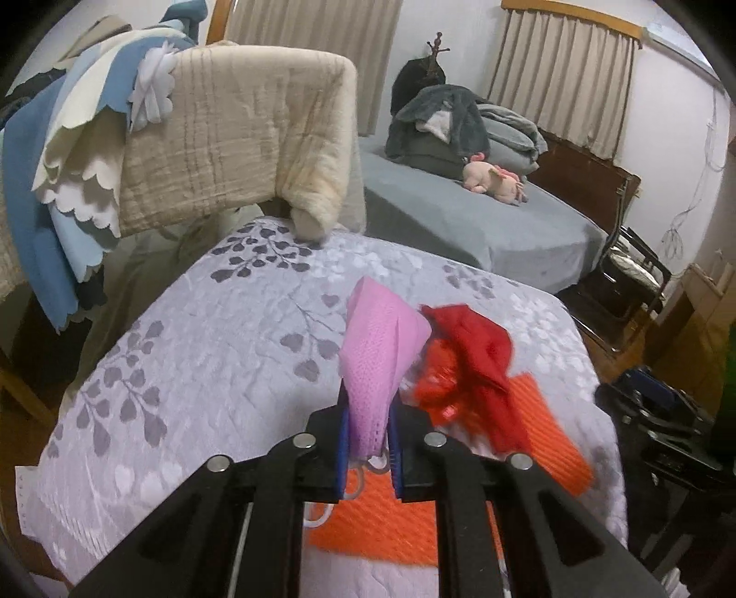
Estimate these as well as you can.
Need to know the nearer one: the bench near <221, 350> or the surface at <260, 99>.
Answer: I'd say the bench near <221, 350>.
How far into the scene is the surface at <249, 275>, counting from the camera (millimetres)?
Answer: I'd estimate 321 millimetres.
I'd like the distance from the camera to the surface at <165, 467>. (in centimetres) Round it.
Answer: Roughly 14 centimetres from the viewpoint.
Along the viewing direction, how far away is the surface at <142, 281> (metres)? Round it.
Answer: Somewhere near 0.96 metres.
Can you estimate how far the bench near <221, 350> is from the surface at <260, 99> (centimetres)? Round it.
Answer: I'd say 34 centimetres.
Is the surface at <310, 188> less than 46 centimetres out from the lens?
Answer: yes
